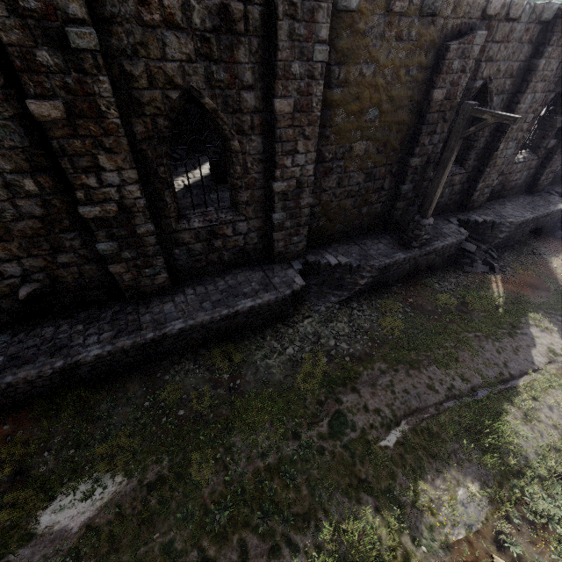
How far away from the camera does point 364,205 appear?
1055 centimetres

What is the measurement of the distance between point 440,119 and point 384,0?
4032mm

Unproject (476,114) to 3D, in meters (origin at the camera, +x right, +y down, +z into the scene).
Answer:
(5.43, -4.62, 7.81)

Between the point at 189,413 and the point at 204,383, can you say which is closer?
the point at 189,413

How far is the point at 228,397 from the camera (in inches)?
282

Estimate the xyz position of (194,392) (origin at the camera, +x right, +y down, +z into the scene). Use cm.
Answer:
(-221, 286, 717)

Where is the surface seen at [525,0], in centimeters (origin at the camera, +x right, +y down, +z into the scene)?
(712, -817, 818)

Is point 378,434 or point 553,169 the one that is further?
point 553,169

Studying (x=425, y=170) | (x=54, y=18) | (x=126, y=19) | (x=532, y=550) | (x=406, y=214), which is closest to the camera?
(x=54, y=18)

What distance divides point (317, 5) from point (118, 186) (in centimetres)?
567

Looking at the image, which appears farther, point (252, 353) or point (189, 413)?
point (252, 353)

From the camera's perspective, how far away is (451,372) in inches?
323

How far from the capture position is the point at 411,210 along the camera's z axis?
37.7 ft

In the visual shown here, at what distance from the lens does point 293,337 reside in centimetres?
873

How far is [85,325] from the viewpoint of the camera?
7.58 m

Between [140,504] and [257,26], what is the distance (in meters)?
9.90

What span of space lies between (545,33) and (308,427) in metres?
14.4

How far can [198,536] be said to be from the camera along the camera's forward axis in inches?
204

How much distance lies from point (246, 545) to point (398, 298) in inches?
334

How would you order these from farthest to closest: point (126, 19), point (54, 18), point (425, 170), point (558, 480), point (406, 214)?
point (406, 214) > point (425, 170) > point (558, 480) > point (126, 19) > point (54, 18)

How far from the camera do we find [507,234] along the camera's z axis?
13016mm

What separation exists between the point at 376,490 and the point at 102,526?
209 inches

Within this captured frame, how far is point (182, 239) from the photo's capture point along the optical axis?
8.02 metres
